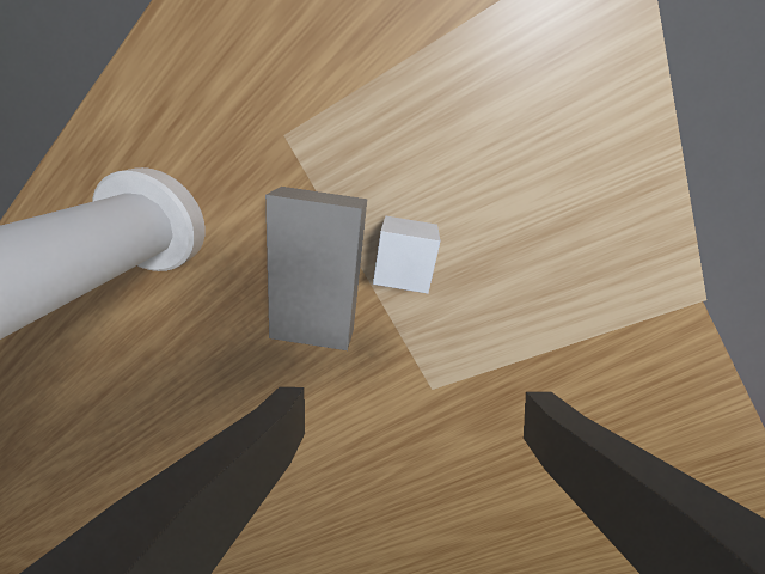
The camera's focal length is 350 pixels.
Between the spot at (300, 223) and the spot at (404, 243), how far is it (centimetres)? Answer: 8.3cm
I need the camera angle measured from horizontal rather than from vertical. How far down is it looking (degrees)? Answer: 63 degrees
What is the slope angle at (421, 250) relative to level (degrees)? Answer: 0 degrees
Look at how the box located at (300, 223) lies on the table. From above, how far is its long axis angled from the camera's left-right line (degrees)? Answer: 83 degrees
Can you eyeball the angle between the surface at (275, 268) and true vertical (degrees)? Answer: 90 degrees
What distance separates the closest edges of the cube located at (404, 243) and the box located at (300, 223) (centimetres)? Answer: 1.6cm
